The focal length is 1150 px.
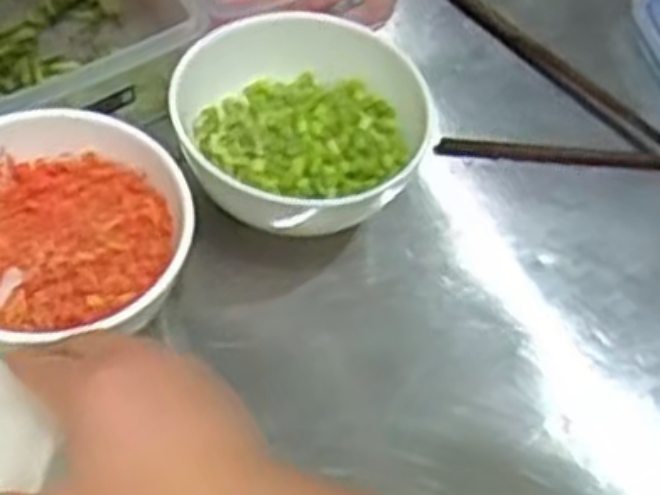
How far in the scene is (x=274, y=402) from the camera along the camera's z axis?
60.0 centimetres

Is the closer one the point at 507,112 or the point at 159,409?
the point at 159,409

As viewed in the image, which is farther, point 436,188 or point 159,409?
point 436,188

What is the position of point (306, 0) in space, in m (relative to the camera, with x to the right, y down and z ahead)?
(-0.015, -0.149, 0.698)

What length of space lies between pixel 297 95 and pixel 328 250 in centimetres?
9.1

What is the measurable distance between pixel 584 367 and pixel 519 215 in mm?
93

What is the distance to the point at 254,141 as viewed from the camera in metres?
0.614

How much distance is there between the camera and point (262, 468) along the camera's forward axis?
39.8 cm

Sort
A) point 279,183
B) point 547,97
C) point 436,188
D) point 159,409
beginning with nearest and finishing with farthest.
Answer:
point 159,409 < point 279,183 < point 436,188 < point 547,97

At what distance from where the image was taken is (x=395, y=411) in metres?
0.607

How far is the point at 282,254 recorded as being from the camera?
2.020ft

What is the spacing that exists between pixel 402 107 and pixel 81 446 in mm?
288

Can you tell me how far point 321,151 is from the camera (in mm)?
612

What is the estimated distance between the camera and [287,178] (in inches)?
23.40

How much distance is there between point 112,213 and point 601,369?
0.863ft

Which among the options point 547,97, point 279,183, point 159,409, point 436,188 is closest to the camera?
point 159,409

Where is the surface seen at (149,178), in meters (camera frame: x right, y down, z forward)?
(-0.091, -0.035, 0.576)

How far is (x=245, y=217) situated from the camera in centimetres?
61.5

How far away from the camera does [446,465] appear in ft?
1.935

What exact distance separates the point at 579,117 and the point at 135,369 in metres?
0.398

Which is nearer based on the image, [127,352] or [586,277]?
[127,352]

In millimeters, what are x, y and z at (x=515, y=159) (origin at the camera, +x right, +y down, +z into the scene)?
(106, -51, 677)

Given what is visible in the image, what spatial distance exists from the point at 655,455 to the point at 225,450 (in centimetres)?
28.0
